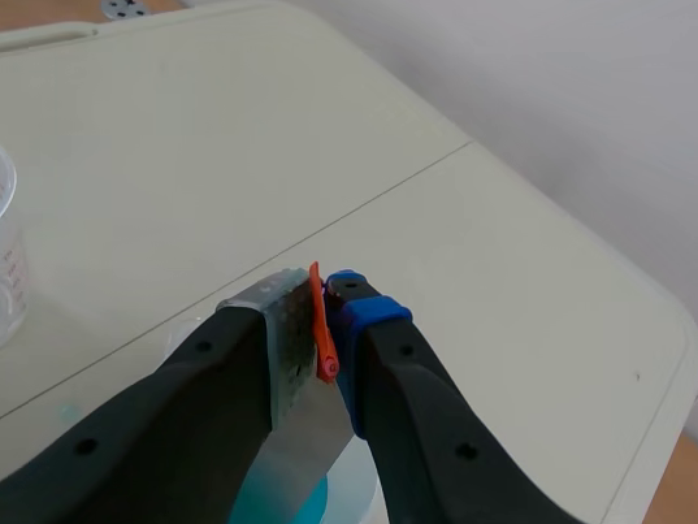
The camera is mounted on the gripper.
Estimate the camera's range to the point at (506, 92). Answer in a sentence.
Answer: The point at (506, 92) has a depth from the camera of 0.590 meters.
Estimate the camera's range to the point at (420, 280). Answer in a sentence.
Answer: The point at (420, 280) has a depth from the camera of 0.356 meters.
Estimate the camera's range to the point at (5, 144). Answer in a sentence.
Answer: The point at (5, 144) has a depth from the camera of 0.333 meters.
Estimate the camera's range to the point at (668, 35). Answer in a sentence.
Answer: The point at (668, 35) has a depth from the camera of 0.460 meters.
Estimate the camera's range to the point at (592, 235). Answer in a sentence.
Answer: The point at (592, 235) has a depth from the camera of 0.444 meters.
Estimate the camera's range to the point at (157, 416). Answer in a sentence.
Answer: The point at (157, 416) has a depth from the camera of 0.070 meters.
